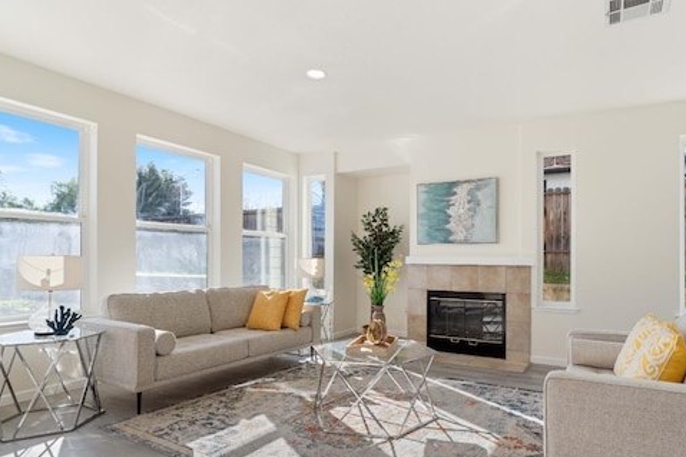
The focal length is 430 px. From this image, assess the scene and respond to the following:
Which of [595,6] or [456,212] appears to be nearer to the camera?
[595,6]

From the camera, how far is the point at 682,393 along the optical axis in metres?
1.51

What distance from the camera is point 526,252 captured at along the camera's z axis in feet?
15.4

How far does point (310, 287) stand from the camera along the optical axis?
6.34 m

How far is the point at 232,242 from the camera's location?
215 inches

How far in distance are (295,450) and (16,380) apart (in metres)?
2.52

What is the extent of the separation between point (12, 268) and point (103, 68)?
1.78 m

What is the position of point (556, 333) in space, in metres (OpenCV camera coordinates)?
(2.35, 1.15, 4.47)

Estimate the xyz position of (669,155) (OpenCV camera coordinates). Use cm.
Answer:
(323, -72, 401)

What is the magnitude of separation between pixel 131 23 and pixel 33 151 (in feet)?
5.38

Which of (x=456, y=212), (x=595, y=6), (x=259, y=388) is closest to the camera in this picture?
(x=595, y=6)

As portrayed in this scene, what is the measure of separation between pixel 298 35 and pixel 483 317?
3617 mm

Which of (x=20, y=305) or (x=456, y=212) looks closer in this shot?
(x=20, y=305)

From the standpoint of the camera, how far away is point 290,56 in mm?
3441

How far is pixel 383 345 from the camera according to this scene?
10.6 ft

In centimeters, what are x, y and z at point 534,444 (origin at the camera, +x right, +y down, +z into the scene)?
(119, 135, 249)

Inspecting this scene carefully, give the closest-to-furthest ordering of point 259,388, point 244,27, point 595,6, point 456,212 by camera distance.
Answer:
1. point 595,6
2. point 244,27
3. point 259,388
4. point 456,212

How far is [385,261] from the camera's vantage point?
5.78 metres

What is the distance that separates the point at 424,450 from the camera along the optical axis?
247 cm

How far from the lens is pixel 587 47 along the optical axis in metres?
3.08

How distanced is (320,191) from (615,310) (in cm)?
423

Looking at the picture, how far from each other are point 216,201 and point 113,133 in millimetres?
1327

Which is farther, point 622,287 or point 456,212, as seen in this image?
point 456,212
